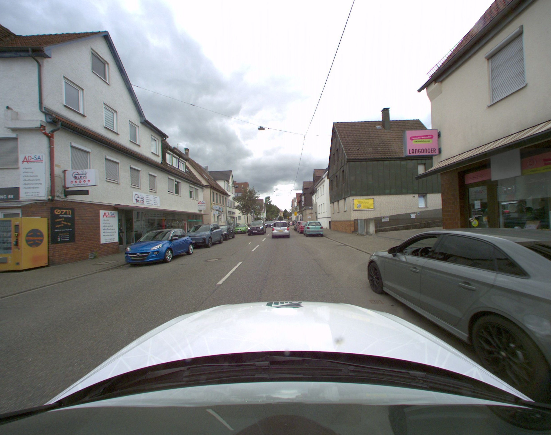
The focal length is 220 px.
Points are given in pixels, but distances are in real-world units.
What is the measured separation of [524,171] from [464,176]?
205cm

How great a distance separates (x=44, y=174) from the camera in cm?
903

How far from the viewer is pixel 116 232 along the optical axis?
1244 centimetres

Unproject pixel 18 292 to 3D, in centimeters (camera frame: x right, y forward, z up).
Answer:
(-679, 591, -196)

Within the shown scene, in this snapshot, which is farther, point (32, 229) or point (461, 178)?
point (32, 229)

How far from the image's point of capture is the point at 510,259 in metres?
1.96

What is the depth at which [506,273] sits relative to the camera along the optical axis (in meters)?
1.91

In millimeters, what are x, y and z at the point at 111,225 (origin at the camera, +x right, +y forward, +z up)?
(-8989, 12134, -460)

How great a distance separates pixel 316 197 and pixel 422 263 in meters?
38.0

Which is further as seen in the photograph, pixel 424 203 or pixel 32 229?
pixel 424 203

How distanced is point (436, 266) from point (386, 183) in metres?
19.6

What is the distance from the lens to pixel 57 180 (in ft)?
30.8

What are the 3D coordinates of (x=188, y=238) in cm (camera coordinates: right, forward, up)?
(-469, 1186, -111)

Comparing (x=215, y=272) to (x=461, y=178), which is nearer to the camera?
(x=215, y=272)

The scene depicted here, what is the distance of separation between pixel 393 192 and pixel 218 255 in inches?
674

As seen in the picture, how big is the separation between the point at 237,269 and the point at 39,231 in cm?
802

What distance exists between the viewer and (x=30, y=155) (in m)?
9.08

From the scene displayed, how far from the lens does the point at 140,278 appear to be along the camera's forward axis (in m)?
6.87

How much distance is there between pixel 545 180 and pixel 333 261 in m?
6.21

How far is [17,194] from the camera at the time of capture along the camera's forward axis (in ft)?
29.7

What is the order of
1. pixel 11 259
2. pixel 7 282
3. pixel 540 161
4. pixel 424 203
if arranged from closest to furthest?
pixel 540 161, pixel 7 282, pixel 11 259, pixel 424 203

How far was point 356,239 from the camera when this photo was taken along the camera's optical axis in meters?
15.5

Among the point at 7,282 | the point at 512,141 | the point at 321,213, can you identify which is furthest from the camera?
the point at 321,213
